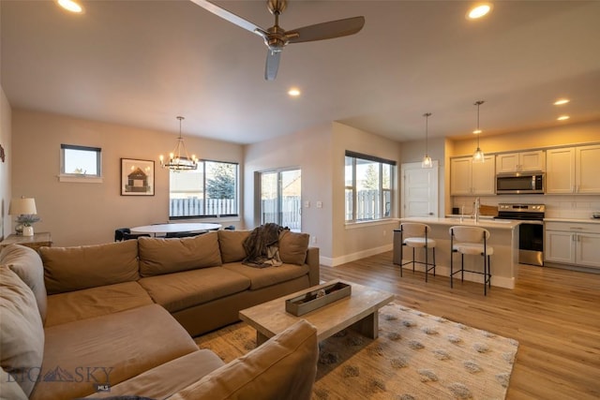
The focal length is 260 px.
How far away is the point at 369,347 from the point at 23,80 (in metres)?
4.84

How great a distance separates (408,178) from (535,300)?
12.5 ft

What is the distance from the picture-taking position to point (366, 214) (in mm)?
5965

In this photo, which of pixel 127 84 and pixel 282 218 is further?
pixel 282 218

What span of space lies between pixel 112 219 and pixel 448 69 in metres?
5.91

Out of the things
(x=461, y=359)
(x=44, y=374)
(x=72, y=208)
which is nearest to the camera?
(x=44, y=374)

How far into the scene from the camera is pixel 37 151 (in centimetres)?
435

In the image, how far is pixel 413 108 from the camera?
13.7 ft

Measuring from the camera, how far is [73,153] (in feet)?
15.5

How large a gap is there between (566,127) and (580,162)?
75cm

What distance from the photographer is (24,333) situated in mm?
1082

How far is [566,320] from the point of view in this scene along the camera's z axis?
2.72 m

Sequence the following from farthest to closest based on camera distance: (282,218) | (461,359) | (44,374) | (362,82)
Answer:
(282,218), (362,82), (461,359), (44,374)

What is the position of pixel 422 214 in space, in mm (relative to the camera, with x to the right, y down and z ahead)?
(2948, 361, 6375)

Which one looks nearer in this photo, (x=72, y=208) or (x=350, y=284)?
(x=350, y=284)

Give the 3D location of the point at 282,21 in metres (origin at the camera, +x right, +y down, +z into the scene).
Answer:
(-0.14, -1.47, 2.17)

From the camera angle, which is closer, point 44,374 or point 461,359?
point 44,374

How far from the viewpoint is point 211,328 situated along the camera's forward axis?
246 centimetres

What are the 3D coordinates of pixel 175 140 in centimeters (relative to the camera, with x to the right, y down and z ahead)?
(-274, -130, 583)

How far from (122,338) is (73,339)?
27cm

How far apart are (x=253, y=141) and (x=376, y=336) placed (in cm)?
530

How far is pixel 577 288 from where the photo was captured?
3676 mm

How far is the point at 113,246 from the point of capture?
2549 mm
